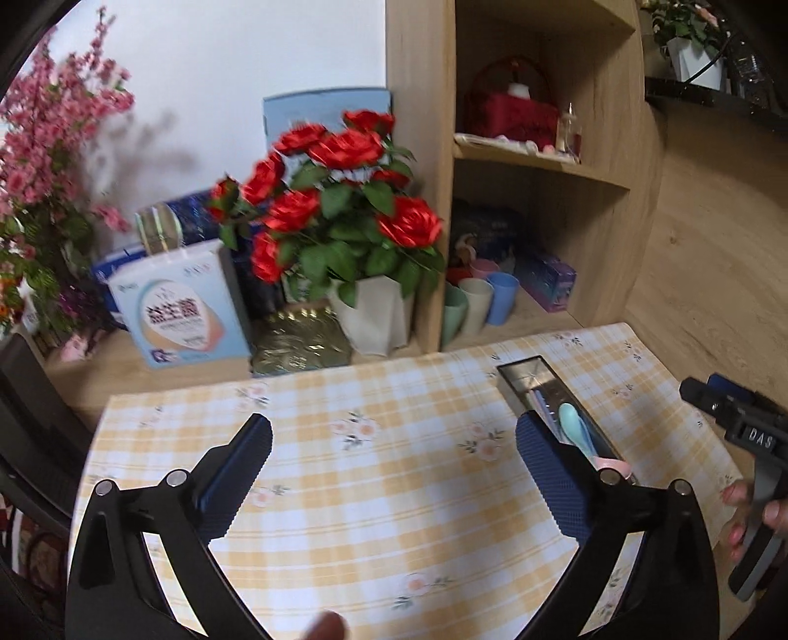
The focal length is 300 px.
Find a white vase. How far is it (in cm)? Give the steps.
Position in the image: (376, 327)
Edge pixels: (340, 322), (412, 311)
Size in the image = √((412 − 340)² + (322 − 311)²) = 73 px
Real size ≈ 12.8 cm
Distance from the camera = focal length × real size / size in the image = 300 × 12.8 / 73 = 52.6 cm
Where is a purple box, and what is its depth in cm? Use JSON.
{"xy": [548, 278], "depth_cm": 67.4}
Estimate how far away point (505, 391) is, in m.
0.445
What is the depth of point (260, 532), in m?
0.276
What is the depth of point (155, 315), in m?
0.464
